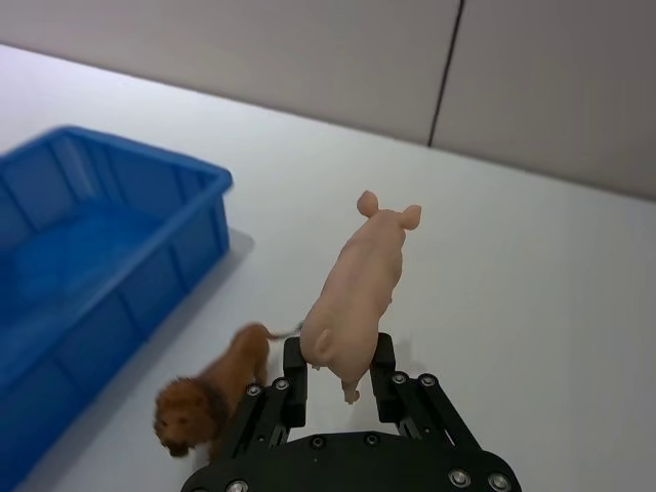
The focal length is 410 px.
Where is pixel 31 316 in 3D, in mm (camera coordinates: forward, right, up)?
(287, -212, -50)

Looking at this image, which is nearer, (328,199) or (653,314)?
(653,314)

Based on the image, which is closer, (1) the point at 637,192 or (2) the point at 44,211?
(2) the point at 44,211

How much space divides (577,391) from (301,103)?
0.440 m

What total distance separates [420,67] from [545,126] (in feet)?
0.483

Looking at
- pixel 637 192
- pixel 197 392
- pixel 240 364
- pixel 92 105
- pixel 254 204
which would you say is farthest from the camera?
pixel 92 105

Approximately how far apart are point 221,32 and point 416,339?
1.503 feet

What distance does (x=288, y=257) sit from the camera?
344 mm

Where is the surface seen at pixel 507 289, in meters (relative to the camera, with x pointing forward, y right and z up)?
(0.324, 0.147, -0.035)

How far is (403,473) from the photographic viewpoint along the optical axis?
0.099 m

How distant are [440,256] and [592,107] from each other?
0.734ft

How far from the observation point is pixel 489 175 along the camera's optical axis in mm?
437

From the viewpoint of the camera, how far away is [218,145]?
1.555 ft

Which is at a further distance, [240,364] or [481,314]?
[481,314]

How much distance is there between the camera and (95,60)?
62.7cm

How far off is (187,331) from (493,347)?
0.715 feet

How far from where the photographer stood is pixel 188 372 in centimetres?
26.3

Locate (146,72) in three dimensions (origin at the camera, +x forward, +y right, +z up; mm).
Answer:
(604, -272, 263)

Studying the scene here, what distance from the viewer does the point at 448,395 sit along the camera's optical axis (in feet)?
0.844

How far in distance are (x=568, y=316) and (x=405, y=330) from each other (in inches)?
5.04

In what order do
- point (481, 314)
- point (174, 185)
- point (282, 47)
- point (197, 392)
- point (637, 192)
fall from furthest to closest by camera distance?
point (282, 47), point (637, 192), point (174, 185), point (481, 314), point (197, 392)

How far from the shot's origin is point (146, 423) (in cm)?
23.7

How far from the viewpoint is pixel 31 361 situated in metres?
0.188
